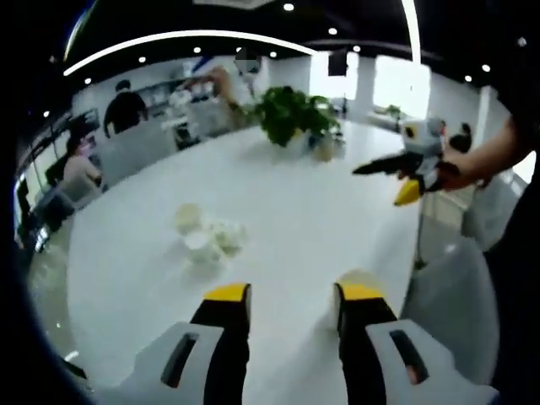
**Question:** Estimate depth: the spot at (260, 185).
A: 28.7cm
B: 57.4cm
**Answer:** B

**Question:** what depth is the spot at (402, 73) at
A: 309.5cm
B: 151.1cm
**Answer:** A

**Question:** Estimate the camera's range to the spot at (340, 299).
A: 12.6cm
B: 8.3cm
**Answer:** B

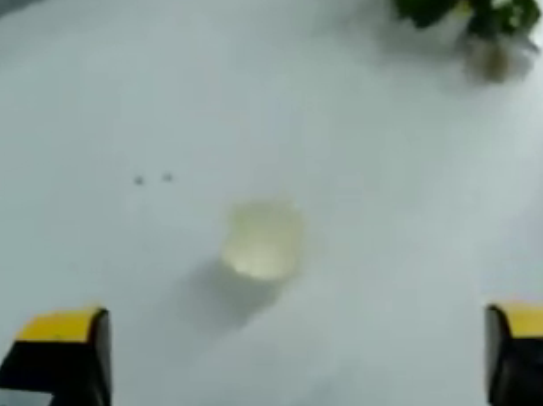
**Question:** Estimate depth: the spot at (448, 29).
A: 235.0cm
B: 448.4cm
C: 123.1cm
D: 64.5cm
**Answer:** D

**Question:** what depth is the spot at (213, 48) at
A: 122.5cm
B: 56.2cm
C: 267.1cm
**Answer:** B

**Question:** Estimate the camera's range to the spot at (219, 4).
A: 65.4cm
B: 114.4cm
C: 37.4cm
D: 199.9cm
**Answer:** A

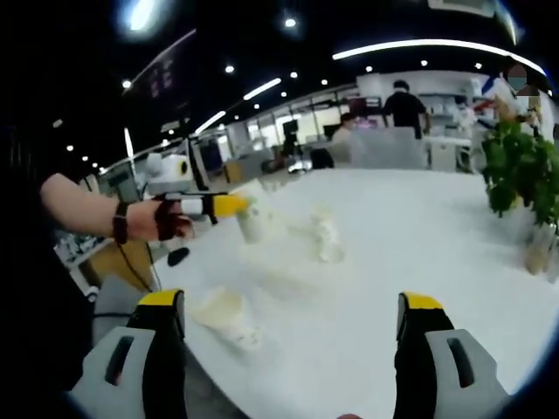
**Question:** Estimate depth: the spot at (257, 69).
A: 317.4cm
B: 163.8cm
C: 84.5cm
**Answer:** A

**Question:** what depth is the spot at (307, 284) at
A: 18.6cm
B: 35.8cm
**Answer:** B

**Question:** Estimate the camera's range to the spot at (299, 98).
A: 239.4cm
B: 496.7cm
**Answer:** B

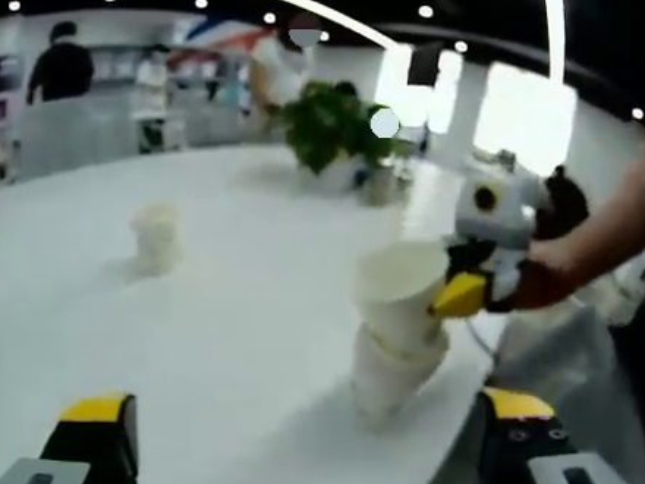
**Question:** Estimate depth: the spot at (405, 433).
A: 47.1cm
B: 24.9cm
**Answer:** B

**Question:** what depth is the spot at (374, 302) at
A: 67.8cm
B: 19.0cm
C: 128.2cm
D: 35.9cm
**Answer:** B

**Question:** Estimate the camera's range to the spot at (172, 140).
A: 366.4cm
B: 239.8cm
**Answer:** B

